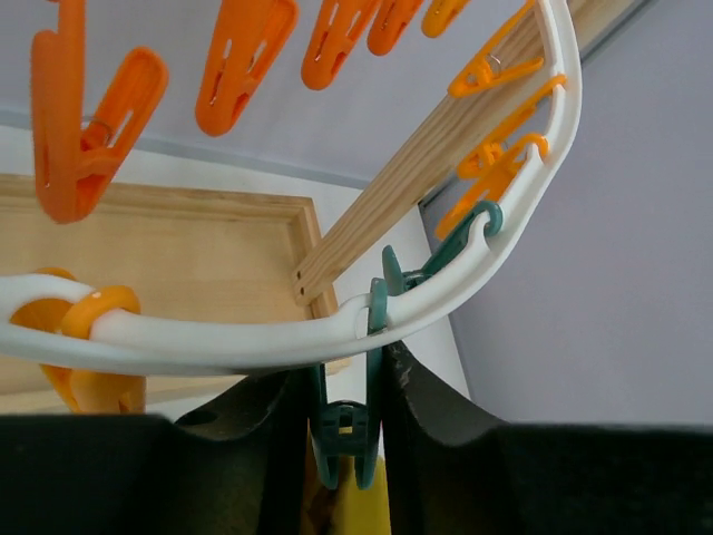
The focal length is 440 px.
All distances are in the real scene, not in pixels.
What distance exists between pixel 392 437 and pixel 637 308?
1.717 ft

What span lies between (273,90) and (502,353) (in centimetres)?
50.1

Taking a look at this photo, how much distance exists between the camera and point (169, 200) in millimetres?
508

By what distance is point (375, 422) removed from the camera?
121 millimetres

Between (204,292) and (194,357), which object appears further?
(204,292)

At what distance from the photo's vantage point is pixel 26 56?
0.464 m

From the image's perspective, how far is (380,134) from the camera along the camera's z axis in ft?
2.252

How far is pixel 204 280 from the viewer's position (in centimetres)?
52.8

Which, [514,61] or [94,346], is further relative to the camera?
[514,61]

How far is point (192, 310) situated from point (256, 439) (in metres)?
0.484

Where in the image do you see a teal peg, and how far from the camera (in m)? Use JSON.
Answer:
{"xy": [342, 439], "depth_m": 0.120}

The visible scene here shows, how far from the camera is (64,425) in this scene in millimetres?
34

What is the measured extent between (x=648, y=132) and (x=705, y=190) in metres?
0.096

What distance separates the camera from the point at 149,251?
0.511 meters

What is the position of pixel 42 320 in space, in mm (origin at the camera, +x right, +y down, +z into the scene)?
(-62, 10, 85)

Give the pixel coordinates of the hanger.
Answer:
(223, 340)

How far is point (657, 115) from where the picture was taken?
50.0 centimetres

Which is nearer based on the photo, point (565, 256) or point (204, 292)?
point (204, 292)

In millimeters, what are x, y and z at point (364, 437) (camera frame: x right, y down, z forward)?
(2, 46, 120)
